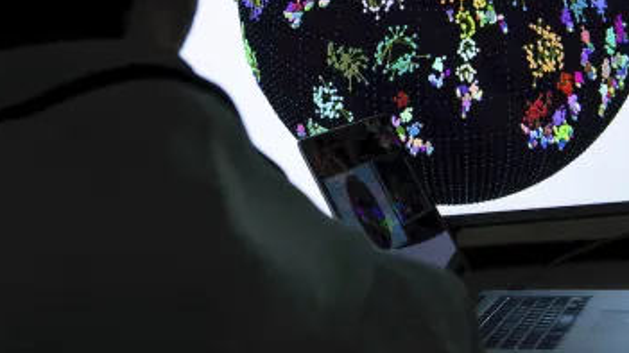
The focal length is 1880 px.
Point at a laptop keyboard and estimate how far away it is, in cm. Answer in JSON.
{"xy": [529, 321], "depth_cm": 194.7}
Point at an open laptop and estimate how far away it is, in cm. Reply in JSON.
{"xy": [500, 316], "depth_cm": 197.5}
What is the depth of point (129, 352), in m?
1.169
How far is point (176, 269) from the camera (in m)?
1.175
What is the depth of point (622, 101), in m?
2.236
